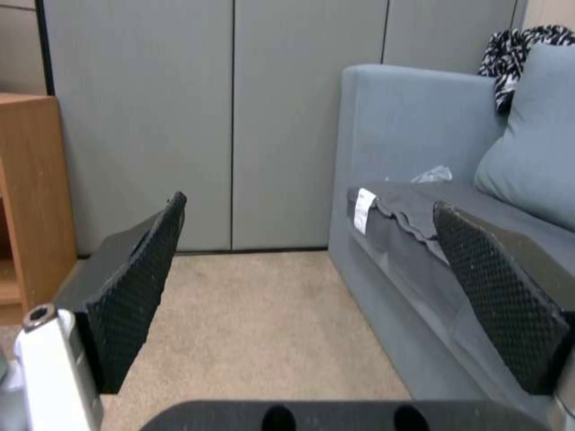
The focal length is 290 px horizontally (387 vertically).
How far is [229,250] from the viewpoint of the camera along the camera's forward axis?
3.874 ft

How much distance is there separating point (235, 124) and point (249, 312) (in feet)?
1.685

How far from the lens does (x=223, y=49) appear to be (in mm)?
1006

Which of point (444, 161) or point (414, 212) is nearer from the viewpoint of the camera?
point (414, 212)

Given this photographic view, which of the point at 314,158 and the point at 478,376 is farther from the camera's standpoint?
the point at 314,158

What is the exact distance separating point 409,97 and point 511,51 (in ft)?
1.524

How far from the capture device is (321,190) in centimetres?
118.8

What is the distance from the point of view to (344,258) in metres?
1.059

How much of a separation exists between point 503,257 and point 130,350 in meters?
0.110

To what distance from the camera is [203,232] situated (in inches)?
44.91

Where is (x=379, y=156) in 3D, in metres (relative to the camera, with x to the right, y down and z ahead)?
(0.308, -0.147, 0.993)

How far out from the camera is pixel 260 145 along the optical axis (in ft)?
3.626

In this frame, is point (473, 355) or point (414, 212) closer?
point (473, 355)

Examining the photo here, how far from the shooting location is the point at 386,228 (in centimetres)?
69.3

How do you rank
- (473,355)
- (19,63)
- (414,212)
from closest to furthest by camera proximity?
(473,355)
(414,212)
(19,63)

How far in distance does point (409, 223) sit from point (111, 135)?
0.967 m

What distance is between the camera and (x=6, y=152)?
688 mm

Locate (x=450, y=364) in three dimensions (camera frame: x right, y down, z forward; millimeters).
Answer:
(305, 214, 546)

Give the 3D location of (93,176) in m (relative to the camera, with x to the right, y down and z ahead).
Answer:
(-0.680, -0.097, 1.004)

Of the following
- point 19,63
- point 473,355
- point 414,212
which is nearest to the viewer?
point 473,355

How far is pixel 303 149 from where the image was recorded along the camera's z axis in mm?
1136

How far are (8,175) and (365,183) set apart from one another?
98.1 centimetres

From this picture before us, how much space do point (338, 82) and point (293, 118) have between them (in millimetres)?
198
